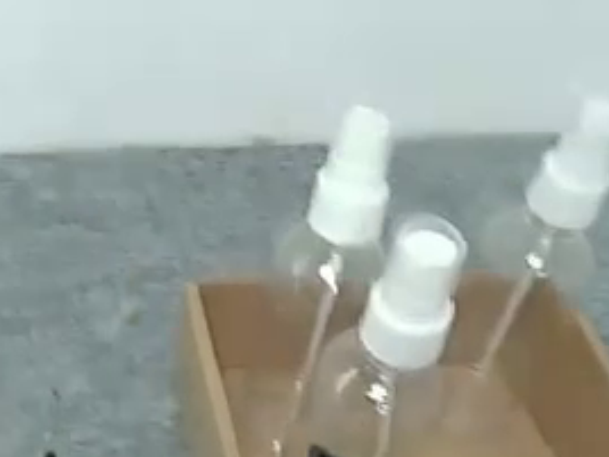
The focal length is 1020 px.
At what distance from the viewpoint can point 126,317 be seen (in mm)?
385

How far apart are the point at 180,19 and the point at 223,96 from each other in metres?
0.045

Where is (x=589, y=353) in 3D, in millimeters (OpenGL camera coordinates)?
(99, -44, -373)

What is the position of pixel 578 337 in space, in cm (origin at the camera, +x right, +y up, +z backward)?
(9.7, -3.9, -37.8)

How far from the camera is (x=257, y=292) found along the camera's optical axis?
14.50 inches

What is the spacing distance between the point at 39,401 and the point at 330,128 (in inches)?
8.96

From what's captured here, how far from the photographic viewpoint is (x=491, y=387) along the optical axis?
0.402m

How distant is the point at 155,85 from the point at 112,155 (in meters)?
0.044

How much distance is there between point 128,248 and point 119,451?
99 millimetres

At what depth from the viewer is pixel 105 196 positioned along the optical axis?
17.07 inches

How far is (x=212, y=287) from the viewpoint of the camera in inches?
14.19

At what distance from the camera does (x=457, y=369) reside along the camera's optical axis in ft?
1.326

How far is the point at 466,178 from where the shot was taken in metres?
0.506

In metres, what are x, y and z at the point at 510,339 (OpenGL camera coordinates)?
(0.077, -0.043, -0.399)

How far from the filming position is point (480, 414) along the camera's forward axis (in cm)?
39.3

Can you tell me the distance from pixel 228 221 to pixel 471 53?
166 mm

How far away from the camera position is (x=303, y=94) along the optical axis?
1.658ft
